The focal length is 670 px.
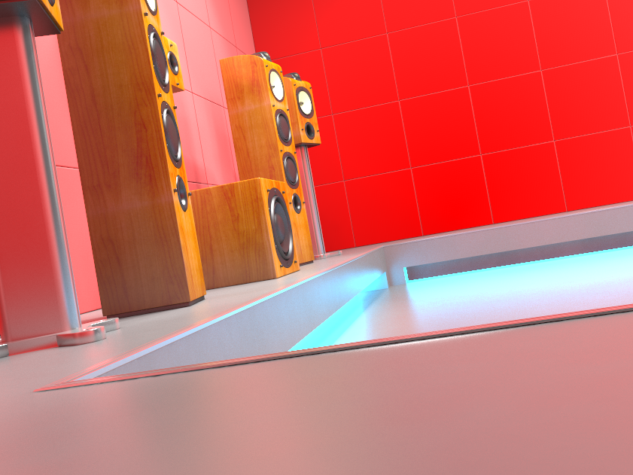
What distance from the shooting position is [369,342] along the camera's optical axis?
2.20 feet

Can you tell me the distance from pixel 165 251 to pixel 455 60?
11.8ft

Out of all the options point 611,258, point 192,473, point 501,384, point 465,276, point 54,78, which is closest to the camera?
point 192,473

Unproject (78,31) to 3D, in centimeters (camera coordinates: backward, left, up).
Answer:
(-170, 61, 53)

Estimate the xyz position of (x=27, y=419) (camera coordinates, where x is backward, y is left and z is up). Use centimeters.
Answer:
(-60, 26, -16)

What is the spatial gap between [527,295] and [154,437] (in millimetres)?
2393

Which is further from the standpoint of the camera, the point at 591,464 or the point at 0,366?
the point at 0,366

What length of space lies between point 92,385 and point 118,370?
154 mm

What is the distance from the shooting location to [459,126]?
4.75 m

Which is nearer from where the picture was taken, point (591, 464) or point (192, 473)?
point (591, 464)

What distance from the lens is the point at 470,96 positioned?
15.5 feet

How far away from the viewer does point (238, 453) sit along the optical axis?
1.28ft

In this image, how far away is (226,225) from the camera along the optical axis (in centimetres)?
236

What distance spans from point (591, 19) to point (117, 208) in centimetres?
398

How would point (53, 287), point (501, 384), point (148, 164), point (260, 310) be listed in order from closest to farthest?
point (501, 384) < point (53, 287) < point (260, 310) < point (148, 164)

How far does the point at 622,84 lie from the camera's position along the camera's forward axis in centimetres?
452

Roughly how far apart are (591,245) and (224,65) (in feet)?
7.96

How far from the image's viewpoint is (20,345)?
1222 millimetres

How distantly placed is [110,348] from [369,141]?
157 inches

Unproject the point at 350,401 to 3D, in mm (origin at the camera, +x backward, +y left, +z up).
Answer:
(-465, -23, -113)

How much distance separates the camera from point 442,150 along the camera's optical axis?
478cm

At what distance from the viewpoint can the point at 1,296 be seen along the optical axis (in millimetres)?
1259
